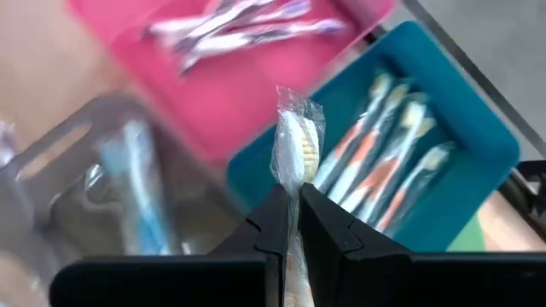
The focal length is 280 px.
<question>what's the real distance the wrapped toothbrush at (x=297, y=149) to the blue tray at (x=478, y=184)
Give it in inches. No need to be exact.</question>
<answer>10 in</answer>
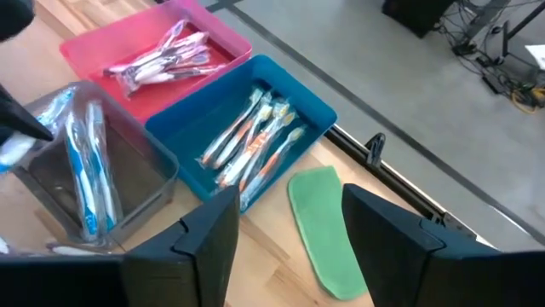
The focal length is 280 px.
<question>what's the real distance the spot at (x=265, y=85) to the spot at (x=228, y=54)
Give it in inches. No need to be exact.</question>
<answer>4 in</answer>
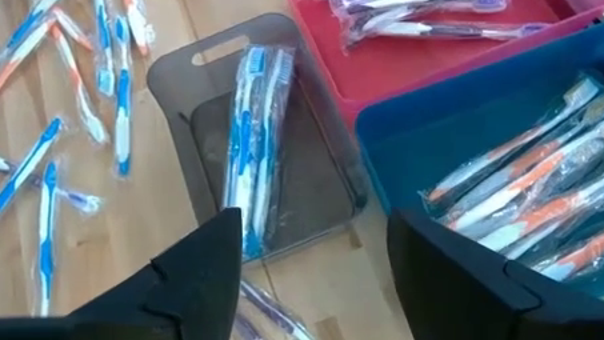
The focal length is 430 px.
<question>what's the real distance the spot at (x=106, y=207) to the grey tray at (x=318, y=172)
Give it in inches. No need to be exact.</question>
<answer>8 in</answer>
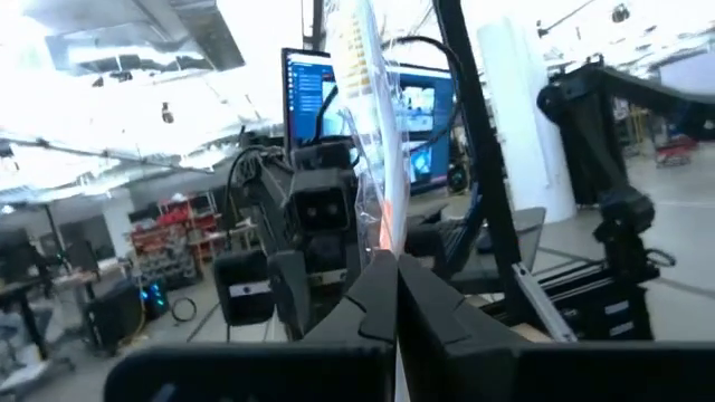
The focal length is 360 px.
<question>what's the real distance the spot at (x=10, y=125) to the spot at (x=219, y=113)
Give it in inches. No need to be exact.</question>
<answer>80 in</answer>
